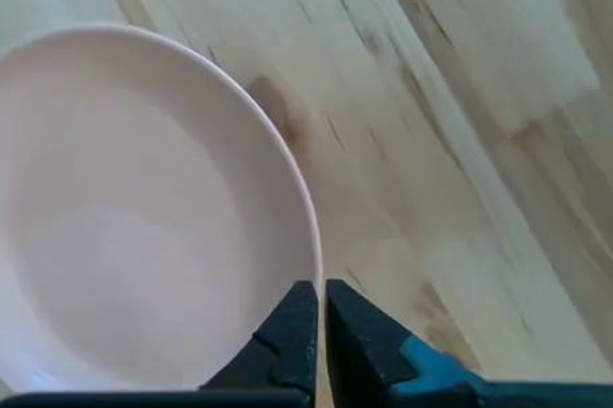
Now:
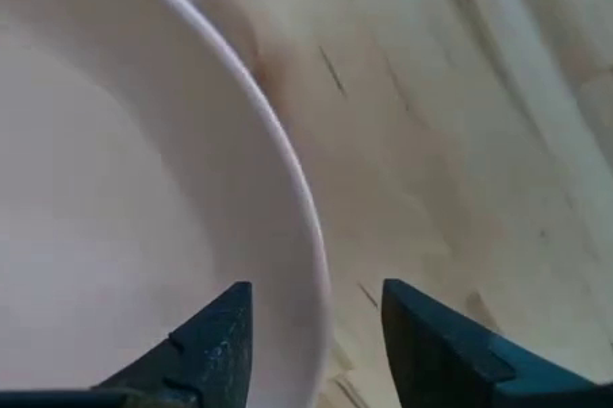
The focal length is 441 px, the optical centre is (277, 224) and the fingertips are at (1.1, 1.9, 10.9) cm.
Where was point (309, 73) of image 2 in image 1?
[319, 132]
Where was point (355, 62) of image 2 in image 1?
[348, 126]
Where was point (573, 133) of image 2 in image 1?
[488, 177]
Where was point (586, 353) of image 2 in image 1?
[506, 329]
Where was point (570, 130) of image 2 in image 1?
[486, 175]
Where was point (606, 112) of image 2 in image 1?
[509, 165]
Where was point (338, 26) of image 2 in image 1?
[337, 102]
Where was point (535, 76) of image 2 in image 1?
[462, 140]
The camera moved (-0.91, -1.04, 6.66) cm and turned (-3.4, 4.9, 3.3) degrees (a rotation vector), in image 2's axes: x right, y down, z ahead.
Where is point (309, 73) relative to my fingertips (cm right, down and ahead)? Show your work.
Match in image 1: (319, 132)
Lens distortion: small
Without the rotation = (319, 132) rotated by (3.4, -4.9, -3.3) degrees = (275, 104)
Parallax in x = 275 - 309 = -34 px
Pixels from centre = 275 - 277 = -2 px
Depth = (focal length · move right - pixels from centre · move ahead) / parallax = (441 · (-0.91) - (-2) · 6.66) / (-34) = (-401.31 - (-13.32)) / (-34) = -387.99 / (-34) = 11.4 cm
Right of the camera = (x - centre x) · depth / focal length = (309 - 277) · 11.4 / 441 = 0.8 cm
Down from the camera = (y - centre y) · depth / focal length = (73 - 224) · 11.4 / 441 = -3.9 cm
From the fingertips = (right, down, depth) - fingertips = (0.8, -3.9, 11.4) - (1.1, 1.9, 10.9) = (-0.3, -5.8, 0.5) cm
Between the fingers? no
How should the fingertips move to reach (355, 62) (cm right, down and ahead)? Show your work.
Match in image 1: (348, 126)
Lens distortion: small
Without the rotation = (348, 126) rotated by (3.4, -4.9, -3.3) degrees = (304, 96)
Parallax in x = 304 - 355 = -51 px
Pixels from centre = 304 - 277 = 27 px
Depth = (focal length · move right - pixels from centre · move ahead) / parallax = (441 · (-0.91) - 27 · 6.66) / (-51) = (-401.31 - 179.82) / (-51) = -581.13 / (-51) = 11.4 cm
Right of the camera = (x - centre x) · depth / focal length = (355 - 277) · 11.4 / 441 = 2.0 cm
Down from the camera = (y - centre y) · depth / focal length = (62 - 224) · 11.4 / 441 = -4.2 cm
From the fingertips = (right, down, depth) - fingertips = (2.0, -4.2, 11.4) - (1.1, 1.9, 10.9) = (0.9, -6.1, 0.5) cm
Between the fingers? no
